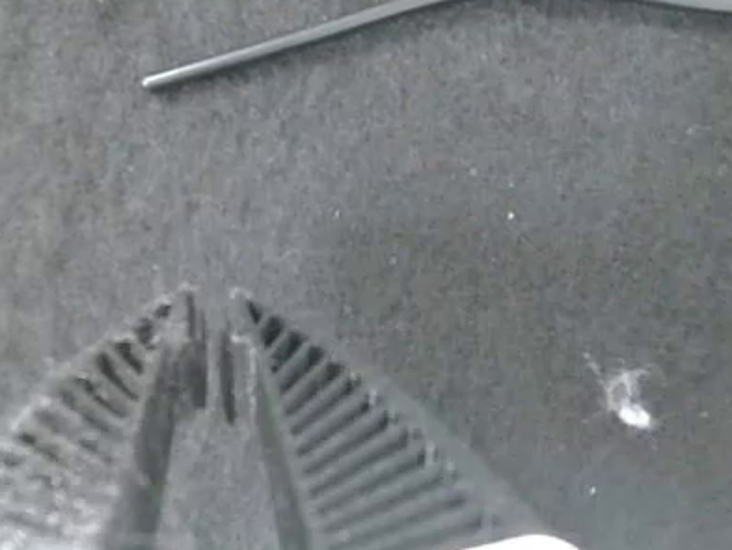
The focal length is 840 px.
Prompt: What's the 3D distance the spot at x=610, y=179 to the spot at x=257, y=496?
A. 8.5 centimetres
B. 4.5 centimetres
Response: A

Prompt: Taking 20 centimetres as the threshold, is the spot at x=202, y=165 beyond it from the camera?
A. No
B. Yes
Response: A

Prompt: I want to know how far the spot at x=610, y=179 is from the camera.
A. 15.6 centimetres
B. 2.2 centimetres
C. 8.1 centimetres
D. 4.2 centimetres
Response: A

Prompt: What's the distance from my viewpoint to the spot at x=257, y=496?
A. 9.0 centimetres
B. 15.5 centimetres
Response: B

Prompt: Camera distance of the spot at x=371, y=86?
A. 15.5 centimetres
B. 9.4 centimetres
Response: A

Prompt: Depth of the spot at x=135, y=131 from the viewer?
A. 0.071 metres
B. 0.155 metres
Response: B

